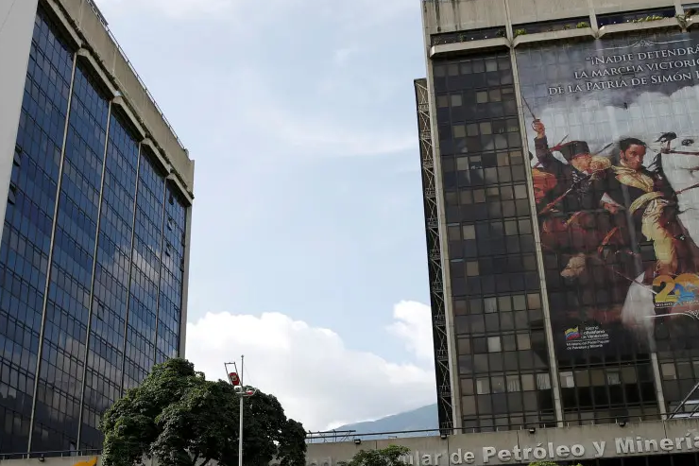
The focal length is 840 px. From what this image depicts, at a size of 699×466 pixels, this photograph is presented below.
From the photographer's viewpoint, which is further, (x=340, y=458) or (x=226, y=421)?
(x=340, y=458)

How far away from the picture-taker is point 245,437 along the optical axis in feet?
151

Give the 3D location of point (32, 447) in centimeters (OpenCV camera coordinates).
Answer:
(-2826, 1911, 7360)

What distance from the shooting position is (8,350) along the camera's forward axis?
2811 inches

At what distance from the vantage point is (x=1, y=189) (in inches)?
2888

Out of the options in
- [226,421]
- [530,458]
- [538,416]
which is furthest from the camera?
[538,416]

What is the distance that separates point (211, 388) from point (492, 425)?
132 ft

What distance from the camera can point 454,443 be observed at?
55503 mm

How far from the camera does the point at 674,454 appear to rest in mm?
53927

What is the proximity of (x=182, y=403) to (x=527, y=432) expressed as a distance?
2345 cm

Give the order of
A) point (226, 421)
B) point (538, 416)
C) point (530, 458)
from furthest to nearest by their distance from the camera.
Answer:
point (538, 416)
point (530, 458)
point (226, 421)

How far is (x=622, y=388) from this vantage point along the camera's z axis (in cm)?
7877

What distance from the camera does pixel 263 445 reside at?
1843 inches

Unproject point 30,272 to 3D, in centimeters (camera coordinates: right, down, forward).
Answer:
(-2947, 368, 7721)

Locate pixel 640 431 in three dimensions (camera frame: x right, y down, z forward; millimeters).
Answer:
(18865, 12877, 54605)

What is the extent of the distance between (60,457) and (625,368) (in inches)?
2008

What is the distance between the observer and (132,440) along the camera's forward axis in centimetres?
4629

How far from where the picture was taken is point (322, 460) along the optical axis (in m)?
55.6

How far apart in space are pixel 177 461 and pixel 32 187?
43820mm

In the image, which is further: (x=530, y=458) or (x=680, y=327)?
(x=680, y=327)

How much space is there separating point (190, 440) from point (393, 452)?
11.7 metres

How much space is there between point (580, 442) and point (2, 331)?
47609 millimetres
